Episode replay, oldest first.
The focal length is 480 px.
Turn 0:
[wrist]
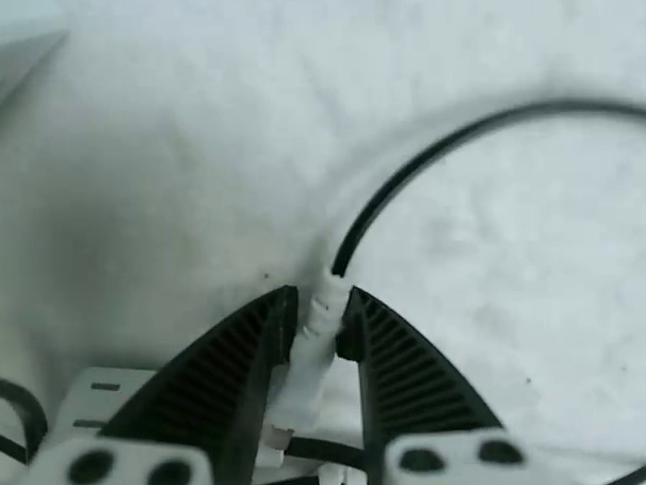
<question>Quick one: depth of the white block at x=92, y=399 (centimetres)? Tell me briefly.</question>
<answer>12 cm or so.</answer>
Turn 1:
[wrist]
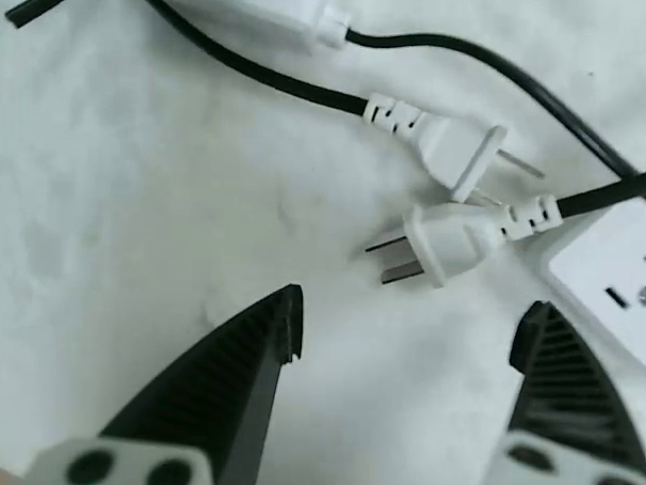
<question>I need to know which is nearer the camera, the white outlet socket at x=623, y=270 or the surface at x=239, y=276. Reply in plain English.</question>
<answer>The white outlet socket at x=623, y=270, by the look of it.</answer>
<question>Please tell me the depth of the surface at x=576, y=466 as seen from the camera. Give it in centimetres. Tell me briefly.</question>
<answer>About 7 cm from the camera.</answer>
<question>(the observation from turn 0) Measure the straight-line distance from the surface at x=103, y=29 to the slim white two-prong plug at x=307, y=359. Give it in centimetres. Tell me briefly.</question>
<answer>Close to 8 cm.</answer>
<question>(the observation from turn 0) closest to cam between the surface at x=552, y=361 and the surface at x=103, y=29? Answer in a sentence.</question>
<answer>The closer one is the surface at x=103, y=29.</answer>
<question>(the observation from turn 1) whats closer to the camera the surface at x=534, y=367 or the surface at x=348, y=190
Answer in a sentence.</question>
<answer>The surface at x=534, y=367 sits closer.</answer>
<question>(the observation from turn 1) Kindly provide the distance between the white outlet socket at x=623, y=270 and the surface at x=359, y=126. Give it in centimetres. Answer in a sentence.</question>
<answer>I get 8 cm.</answer>
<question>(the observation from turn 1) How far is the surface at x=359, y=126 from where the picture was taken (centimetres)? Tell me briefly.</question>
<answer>15 cm.</answer>
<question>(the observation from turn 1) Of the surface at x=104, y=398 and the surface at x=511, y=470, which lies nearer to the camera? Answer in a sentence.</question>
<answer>The surface at x=511, y=470 sits closer.</answer>
